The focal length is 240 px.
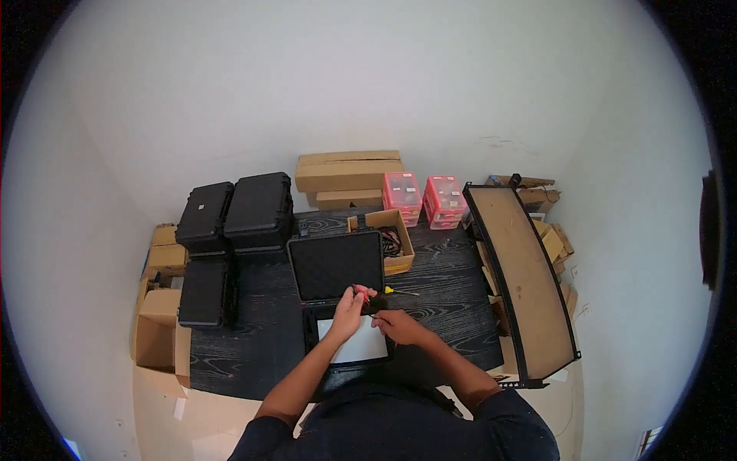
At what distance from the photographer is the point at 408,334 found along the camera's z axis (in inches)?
19.31

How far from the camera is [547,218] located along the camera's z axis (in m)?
1.589

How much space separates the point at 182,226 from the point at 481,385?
1092 millimetres

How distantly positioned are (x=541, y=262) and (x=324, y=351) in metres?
0.929

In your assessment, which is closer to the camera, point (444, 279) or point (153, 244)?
point (444, 279)

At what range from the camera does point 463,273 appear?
88.9cm

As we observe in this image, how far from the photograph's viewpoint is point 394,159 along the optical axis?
49.15 inches

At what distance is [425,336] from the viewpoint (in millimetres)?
481

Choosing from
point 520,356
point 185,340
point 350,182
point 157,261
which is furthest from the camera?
point 157,261

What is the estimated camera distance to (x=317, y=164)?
49.32 inches

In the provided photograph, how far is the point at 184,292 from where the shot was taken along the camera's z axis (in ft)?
2.231

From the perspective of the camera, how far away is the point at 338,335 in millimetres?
482

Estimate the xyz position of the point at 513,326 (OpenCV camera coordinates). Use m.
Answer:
(0.568, 0.355, 0.674)

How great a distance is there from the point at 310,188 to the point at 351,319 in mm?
901

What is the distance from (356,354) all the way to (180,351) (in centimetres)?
73.5

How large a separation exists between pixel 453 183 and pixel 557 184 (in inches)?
53.41

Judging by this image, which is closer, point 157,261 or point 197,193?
point 197,193

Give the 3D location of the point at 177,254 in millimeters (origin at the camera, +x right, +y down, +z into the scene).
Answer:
(-1434, 193, 1444)

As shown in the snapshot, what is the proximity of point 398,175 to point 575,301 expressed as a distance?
6.154 ft

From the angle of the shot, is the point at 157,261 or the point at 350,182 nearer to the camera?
the point at 350,182

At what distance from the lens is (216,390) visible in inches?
23.73

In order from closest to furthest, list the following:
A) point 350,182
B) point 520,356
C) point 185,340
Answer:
1. point 520,356
2. point 185,340
3. point 350,182

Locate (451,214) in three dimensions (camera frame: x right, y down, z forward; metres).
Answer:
(0.381, -0.064, 0.916)
